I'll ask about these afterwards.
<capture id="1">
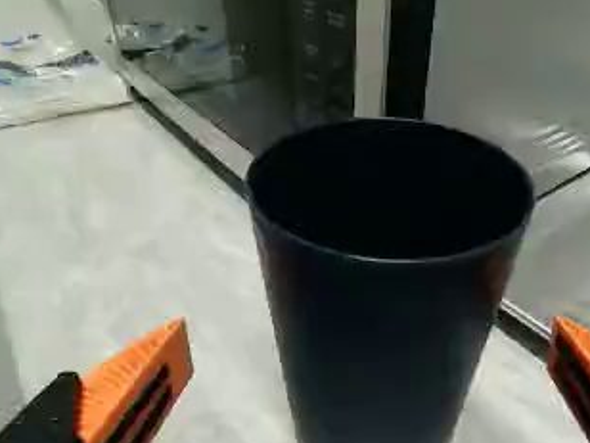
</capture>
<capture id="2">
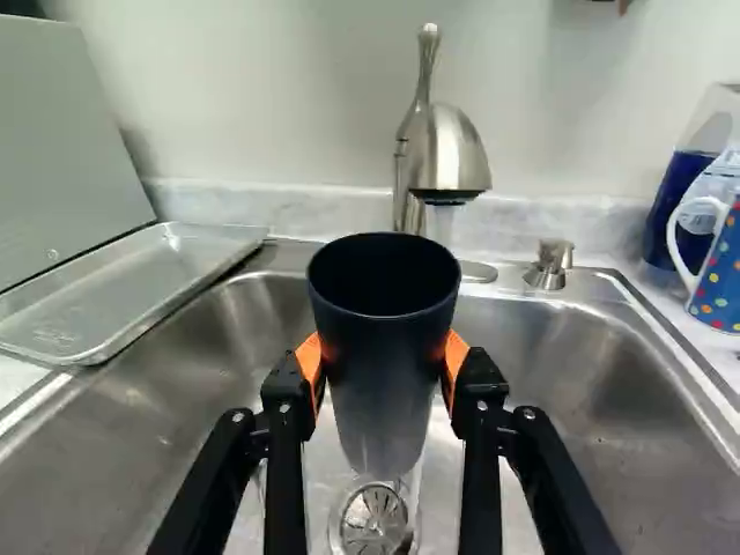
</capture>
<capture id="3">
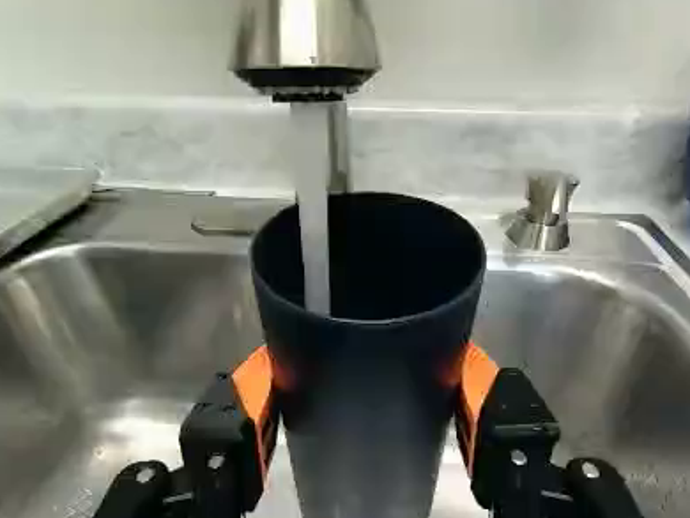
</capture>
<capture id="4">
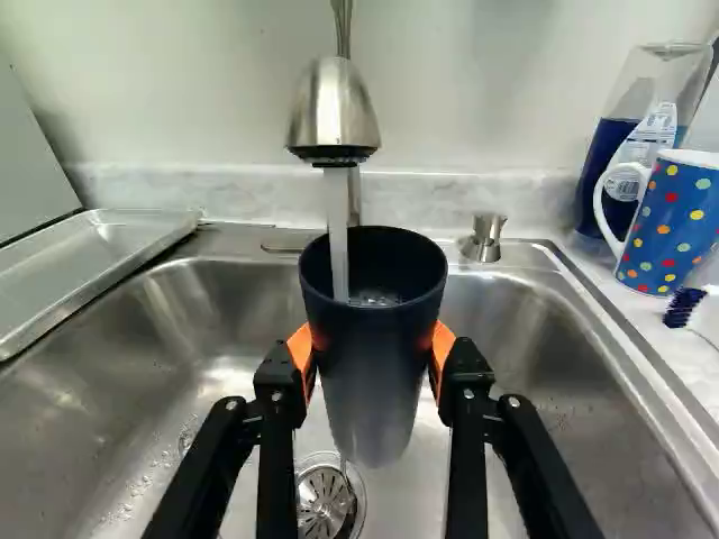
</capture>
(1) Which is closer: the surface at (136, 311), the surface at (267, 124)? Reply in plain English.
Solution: The surface at (136, 311) sits closer.
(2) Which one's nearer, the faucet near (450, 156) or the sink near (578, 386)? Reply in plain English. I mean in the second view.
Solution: The faucet, I think.
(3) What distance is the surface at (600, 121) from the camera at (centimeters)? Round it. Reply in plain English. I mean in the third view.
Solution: Looks like 40 cm.
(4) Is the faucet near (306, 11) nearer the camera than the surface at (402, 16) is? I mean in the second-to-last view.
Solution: Yes.
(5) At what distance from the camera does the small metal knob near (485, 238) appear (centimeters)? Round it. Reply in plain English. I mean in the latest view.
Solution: Its depth is about 36 cm.
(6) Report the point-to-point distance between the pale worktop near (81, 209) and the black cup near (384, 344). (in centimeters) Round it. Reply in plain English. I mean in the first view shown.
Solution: Estimated: 40 cm.
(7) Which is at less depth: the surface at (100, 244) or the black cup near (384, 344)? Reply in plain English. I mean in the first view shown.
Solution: The black cup near (384, 344) is in front.
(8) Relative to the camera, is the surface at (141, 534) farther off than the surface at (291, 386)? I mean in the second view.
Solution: Yes.
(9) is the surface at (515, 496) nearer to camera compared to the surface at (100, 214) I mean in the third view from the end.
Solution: Yes.
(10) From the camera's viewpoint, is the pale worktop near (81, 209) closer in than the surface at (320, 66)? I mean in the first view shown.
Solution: No.
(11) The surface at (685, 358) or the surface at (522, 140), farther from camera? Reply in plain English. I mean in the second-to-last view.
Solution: The surface at (522, 140), it's more distant.
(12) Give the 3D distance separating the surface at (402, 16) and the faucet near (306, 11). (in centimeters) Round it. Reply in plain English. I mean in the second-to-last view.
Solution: I get 31 cm.
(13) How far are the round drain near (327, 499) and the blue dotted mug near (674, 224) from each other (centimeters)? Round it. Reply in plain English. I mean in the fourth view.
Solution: Looks like 49 cm.
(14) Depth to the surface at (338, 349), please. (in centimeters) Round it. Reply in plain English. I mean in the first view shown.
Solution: I'd say 13 cm.
